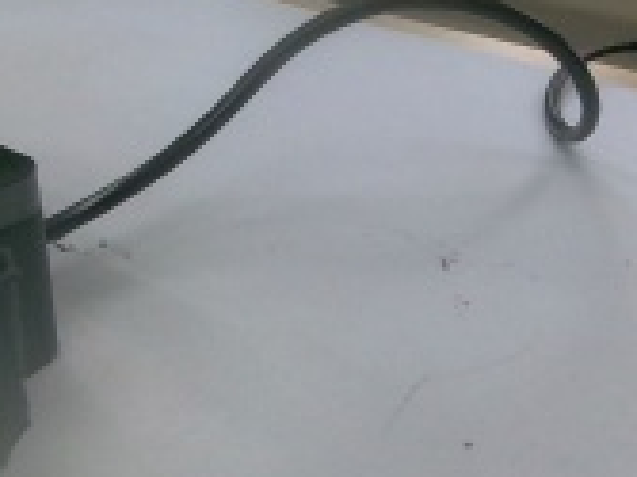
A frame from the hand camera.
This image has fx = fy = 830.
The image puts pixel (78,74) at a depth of 43.9 centimeters.
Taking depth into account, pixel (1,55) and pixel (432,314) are 32.7 centimeters apart.
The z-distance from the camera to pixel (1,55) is 46.5 centimeters.
